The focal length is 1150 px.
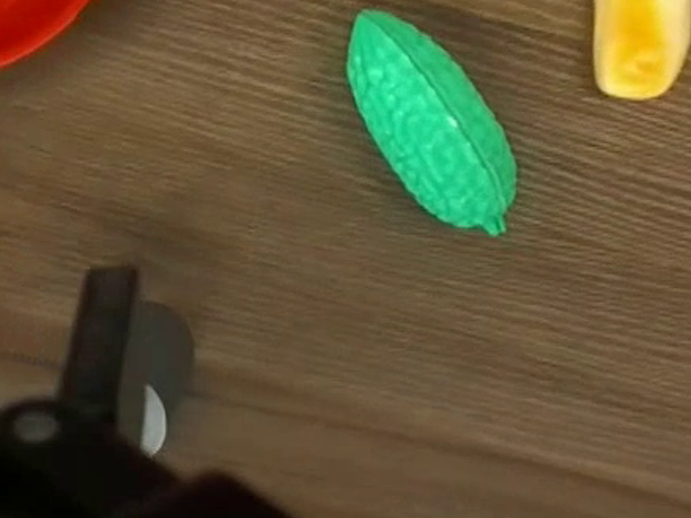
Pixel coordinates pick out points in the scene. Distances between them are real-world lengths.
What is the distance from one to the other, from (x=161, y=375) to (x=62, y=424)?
0.359 m

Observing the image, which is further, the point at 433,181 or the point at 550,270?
the point at 550,270

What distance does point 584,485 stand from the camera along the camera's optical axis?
520 mm

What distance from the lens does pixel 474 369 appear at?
50.3cm

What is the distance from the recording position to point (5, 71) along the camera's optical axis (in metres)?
0.469

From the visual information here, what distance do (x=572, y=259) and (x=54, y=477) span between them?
39.6cm

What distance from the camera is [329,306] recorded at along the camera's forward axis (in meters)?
0.497

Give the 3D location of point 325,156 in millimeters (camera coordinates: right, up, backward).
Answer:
(-9, 42, -473)

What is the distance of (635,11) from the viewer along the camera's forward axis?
41.7cm

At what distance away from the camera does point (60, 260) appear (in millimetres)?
497

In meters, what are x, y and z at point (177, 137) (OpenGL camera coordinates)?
(-0.070, 0.051, -0.474)

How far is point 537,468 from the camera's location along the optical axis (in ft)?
1.702

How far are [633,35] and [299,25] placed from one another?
0.417 ft

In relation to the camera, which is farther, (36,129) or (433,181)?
(36,129)

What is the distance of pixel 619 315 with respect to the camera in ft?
1.610

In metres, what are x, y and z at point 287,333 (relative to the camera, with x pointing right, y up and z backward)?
(-0.026, -0.032, -0.503)

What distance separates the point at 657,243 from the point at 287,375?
0.165 m

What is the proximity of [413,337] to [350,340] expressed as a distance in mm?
27

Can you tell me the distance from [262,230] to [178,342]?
2.39 inches

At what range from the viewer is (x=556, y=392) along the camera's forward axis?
0.505 meters
